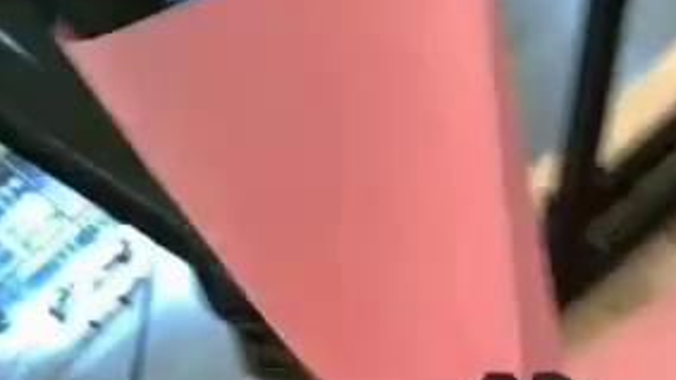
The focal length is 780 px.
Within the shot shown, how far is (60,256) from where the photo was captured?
477.4 centimetres

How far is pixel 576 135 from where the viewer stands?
17.37 inches

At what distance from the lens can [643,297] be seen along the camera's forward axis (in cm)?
43.1

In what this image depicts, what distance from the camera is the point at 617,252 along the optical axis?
1.539 feet

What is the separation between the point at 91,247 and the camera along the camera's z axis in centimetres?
483.1

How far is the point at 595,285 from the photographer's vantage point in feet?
1.540

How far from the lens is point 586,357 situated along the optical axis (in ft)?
1.399

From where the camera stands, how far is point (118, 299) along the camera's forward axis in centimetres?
448.6
